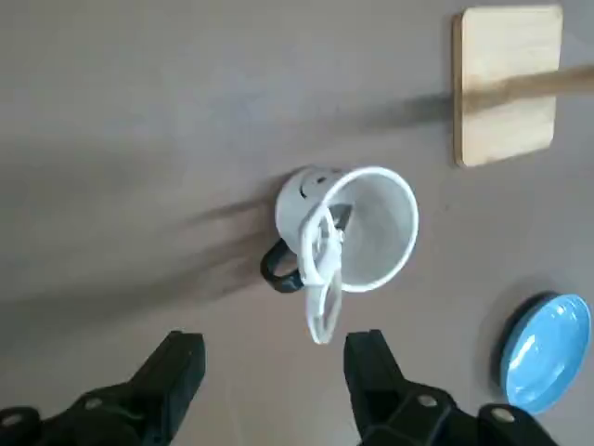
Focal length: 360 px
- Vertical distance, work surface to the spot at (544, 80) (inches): 2.3
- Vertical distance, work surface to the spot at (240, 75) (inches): 0.0
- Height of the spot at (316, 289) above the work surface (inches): 5.3
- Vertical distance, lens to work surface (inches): 11.8
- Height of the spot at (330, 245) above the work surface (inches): 3.9
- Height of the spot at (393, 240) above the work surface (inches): 2.8
